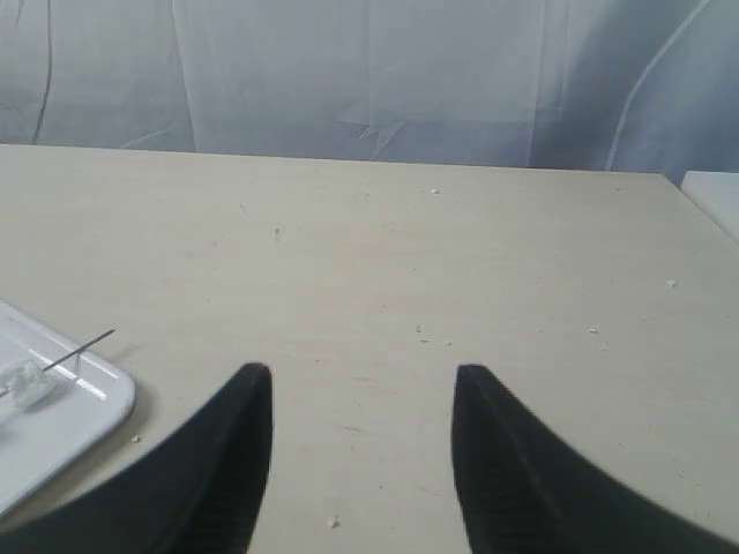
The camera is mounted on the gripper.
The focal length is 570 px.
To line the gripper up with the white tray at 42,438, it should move 7.1 inches left and 5.4 inches down.
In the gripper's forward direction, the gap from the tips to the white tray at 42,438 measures 6.5 inches.
